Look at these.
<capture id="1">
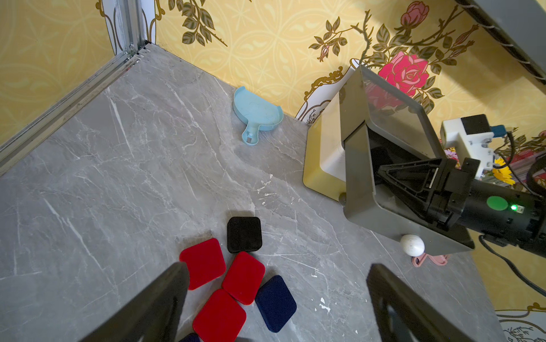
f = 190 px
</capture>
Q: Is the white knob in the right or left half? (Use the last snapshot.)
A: right
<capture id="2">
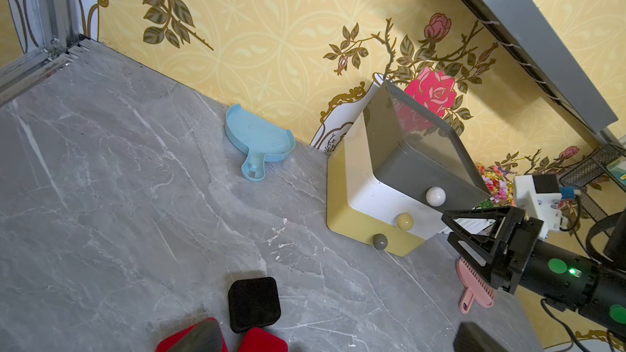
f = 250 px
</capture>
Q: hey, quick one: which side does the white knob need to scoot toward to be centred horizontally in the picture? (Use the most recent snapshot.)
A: left
